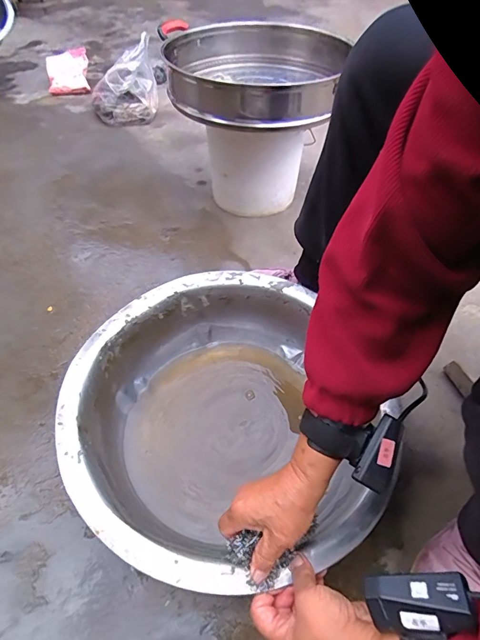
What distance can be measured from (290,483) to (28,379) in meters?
0.508

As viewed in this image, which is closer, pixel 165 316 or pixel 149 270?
pixel 165 316

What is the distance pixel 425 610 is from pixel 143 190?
104.4 centimetres

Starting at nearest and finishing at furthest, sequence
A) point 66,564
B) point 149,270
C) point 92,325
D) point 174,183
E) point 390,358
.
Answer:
point 390,358 → point 66,564 → point 92,325 → point 149,270 → point 174,183

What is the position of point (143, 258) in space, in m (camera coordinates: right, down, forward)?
(-0.222, -0.142, 0.876)

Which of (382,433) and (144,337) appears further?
(144,337)

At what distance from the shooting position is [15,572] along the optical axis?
1.585 feet

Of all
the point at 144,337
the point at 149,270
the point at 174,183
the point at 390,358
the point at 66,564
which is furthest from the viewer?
the point at 174,183

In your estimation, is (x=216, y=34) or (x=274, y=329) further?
(x=216, y=34)

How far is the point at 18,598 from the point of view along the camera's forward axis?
0.467 metres

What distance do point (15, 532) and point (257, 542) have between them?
0.350 metres

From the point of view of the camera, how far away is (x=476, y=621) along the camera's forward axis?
25.4 centimetres

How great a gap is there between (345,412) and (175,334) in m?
0.373

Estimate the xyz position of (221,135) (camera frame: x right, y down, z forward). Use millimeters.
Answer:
(-43, -423, 868)

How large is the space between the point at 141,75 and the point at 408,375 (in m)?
1.326

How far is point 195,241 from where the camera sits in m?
0.920

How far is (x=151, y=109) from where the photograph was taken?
1336mm

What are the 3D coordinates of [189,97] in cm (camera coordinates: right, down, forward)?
(-10.1, -44.7, 76.3)

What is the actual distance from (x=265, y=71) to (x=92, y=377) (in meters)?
0.837

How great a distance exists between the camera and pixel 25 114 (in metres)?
1.363

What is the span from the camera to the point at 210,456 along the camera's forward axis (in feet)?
1.918

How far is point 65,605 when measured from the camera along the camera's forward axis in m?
0.464

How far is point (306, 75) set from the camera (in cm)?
89.7
